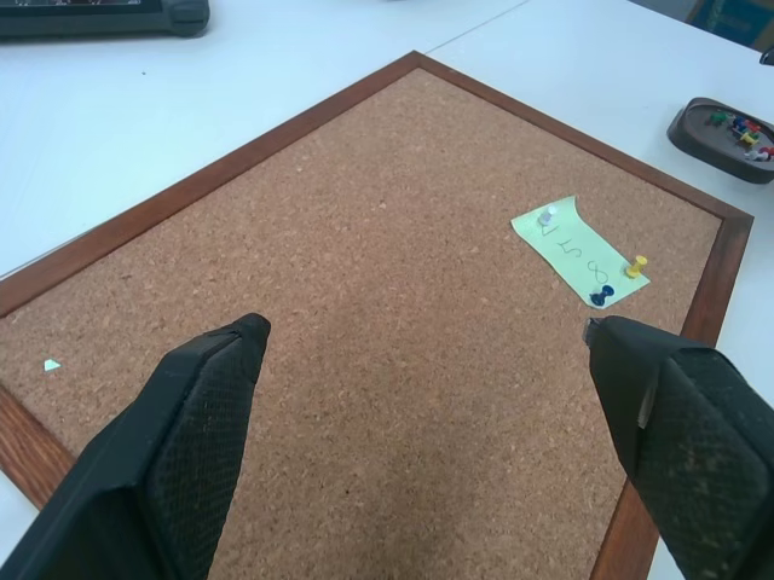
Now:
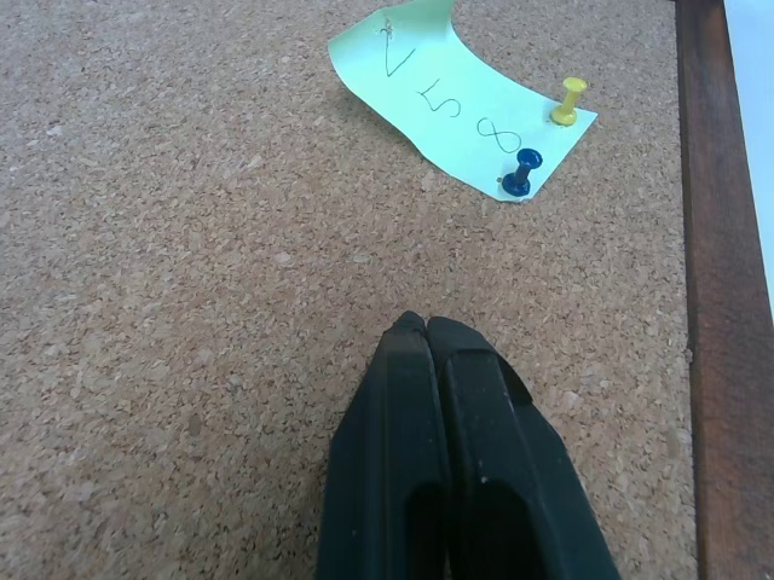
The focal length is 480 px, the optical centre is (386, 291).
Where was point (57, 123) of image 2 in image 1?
[383, 202]
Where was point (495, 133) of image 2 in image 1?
[596, 270]
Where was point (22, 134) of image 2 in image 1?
[368, 203]
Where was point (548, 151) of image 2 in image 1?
[618, 289]
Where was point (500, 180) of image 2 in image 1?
[590, 295]
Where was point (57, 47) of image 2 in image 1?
[380, 157]
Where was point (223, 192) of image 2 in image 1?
[459, 260]
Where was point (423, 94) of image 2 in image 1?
[561, 245]
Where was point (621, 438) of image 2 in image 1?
hidden
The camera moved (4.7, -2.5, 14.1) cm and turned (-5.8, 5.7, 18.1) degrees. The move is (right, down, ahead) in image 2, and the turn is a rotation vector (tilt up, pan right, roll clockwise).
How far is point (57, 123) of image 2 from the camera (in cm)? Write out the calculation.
Same point in image 1: (383, 202)
Lens distortion: small
Without the rotation = (383, 202) rotated by (5.8, -5.7, -18.1) degrees = (299, 164)
Disparity in x = 299 - 57 = 242 px
Pixels from centre = 299 - 386 = -87 px
Depth = (focal length * move right - pixels from centre * move ahead) / disparity = (480 * 4.7 - (-87) * 14.1) / 242 = (2256 - (-1226.7)) / 242 = 3482.7 / 242 = 14.4 cm
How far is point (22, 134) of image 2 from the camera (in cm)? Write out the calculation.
Same point in image 1: (368, 203)
Lens distortion: small
Without the rotation = (368, 203) rotated by (5.8, -5.7, -18.1) degrees = (284, 169)
Disparity in x = 284 - 22 = 262 px
Pixels from centre = 284 - 386 = -102 px
Depth = (focal length * move right - pixels from centre * move ahead) / disparity = (480 * 4.7 - (-102) * 14.1) / 262 = (2256 - (-1438.2)) / 262 = 3694.2 / 262 = 14.1 cm
